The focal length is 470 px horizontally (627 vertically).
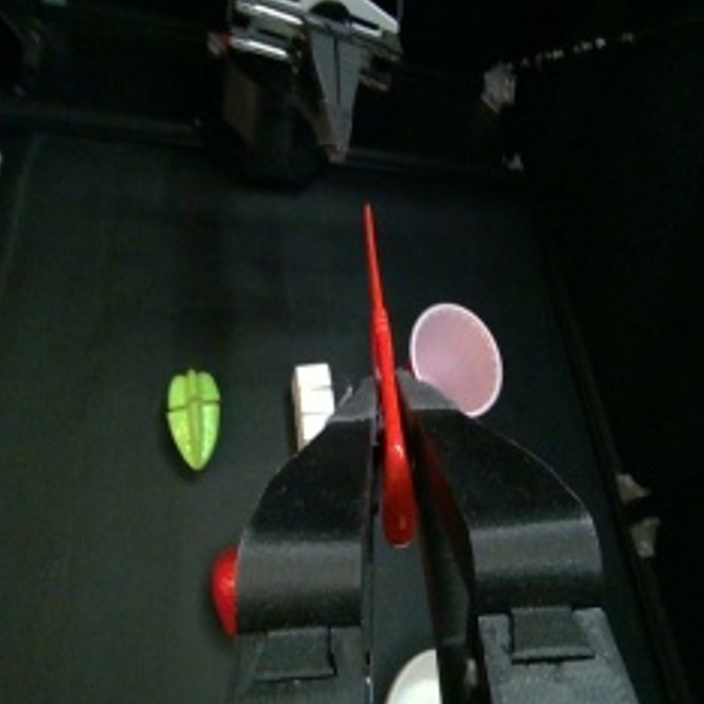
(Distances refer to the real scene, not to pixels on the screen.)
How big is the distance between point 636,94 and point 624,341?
9.71 inches

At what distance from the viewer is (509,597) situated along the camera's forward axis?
71mm

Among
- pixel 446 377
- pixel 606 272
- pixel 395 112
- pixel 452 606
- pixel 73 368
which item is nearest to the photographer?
pixel 452 606

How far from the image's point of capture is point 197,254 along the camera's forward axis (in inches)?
23.33

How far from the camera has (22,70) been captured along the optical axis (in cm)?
63.5

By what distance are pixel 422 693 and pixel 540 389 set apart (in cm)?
34.5

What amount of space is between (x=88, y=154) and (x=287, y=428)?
14.74 inches

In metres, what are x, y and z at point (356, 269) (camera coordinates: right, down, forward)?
(0.007, -0.085, 0.650)

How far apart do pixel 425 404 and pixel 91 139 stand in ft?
2.14

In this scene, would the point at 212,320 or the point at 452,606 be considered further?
the point at 212,320

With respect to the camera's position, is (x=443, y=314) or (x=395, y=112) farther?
(x=395, y=112)

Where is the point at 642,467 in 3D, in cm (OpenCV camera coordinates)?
(37.1, 11.1, 59.0)

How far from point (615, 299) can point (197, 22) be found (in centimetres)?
69.7

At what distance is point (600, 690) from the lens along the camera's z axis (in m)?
0.07

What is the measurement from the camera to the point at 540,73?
78.2 centimetres

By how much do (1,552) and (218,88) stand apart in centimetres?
50.5

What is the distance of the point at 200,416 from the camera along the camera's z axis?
48.0 centimetres

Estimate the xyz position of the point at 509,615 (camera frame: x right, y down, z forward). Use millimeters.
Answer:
(24, 30, 71)

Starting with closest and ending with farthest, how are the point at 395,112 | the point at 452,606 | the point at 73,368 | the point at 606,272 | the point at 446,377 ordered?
the point at 452,606 < the point at 73,368 < the point at 446,377 < the point at 606,272 < the point at 395,112

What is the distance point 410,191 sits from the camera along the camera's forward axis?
73.8 centimetres

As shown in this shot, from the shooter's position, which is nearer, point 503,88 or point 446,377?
point 446,377

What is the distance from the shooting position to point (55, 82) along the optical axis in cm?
64.0

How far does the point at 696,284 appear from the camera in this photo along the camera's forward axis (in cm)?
53.1
